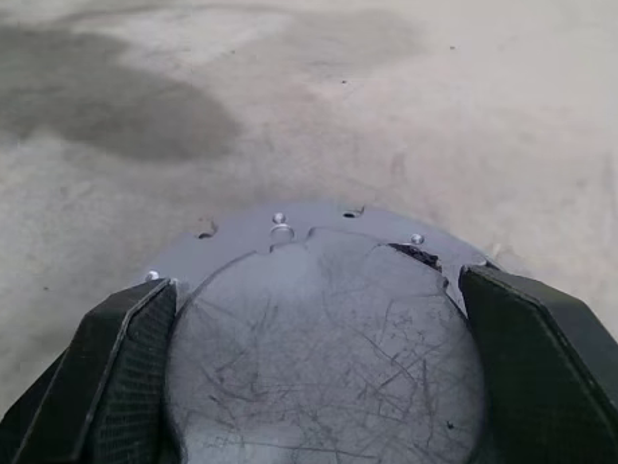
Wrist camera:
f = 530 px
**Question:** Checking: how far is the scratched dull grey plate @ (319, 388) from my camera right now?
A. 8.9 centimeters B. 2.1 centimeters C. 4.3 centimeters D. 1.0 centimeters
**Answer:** A. 8.9 centimeters

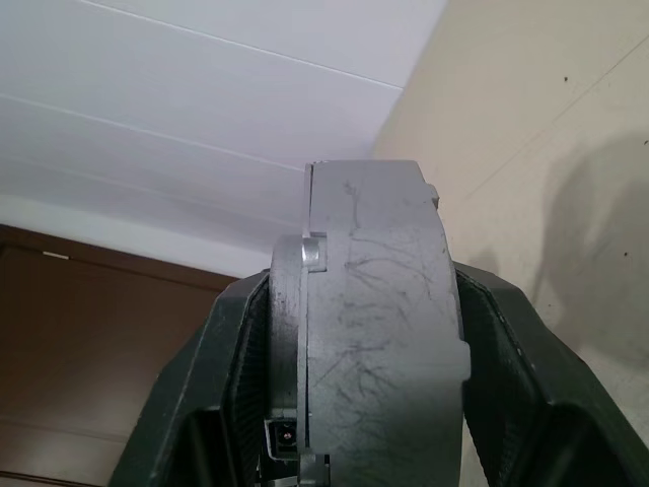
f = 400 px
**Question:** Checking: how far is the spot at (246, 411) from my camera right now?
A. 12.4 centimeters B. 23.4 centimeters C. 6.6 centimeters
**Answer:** C. 6.6 centimeters

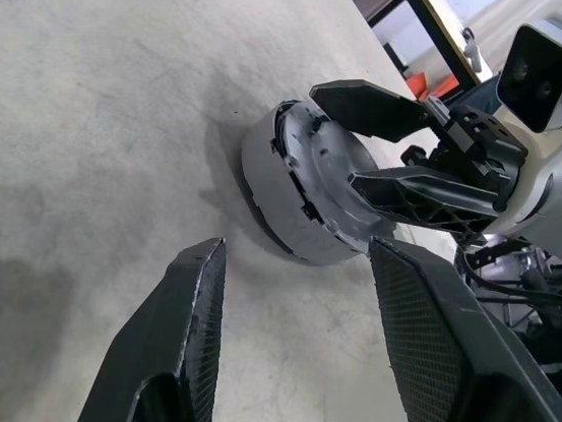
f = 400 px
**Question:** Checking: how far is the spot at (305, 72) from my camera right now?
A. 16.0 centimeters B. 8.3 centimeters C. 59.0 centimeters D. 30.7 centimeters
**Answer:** D. 30.7 centimeters

